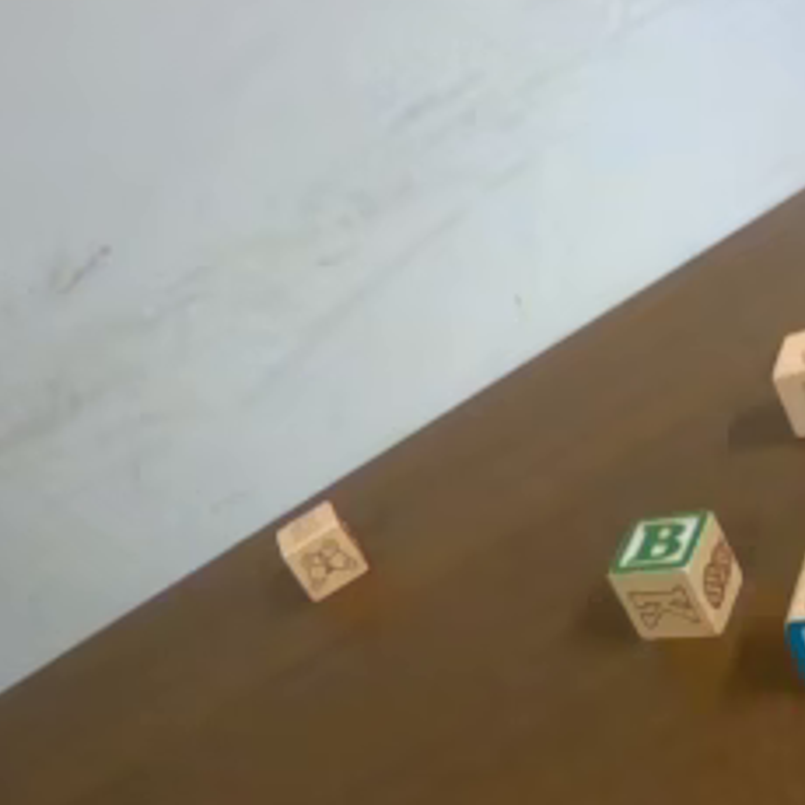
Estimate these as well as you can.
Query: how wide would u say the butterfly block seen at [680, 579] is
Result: Maybe 4.4 centimeters.
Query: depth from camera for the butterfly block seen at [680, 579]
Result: I'd estimate 36.4 centimeters.
